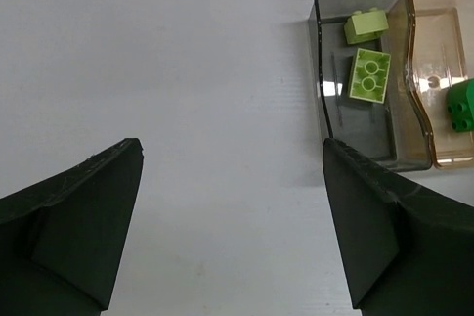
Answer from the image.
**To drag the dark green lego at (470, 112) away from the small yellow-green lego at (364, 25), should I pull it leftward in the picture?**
no

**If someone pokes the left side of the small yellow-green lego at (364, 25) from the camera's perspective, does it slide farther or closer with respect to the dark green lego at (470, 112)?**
closer

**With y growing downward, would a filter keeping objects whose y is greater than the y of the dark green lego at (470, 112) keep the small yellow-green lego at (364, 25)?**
no

